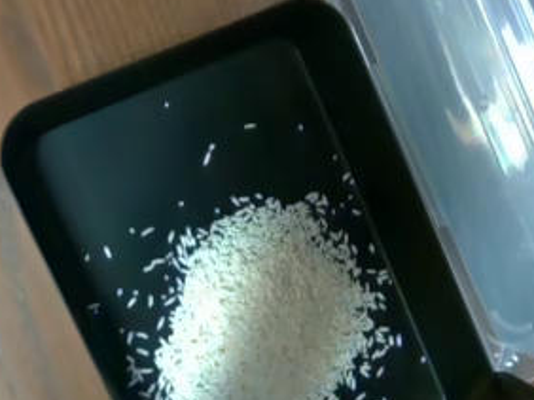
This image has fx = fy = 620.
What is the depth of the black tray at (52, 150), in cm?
32.5
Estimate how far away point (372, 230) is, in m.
0.35
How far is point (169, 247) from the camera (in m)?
0.32
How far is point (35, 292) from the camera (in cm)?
30.1
